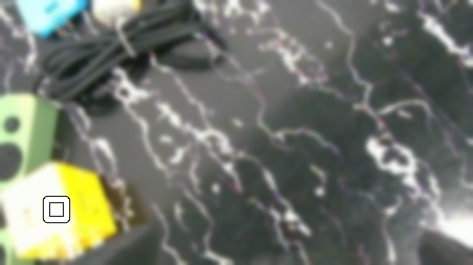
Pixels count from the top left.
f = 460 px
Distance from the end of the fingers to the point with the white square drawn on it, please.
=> 281 mm.
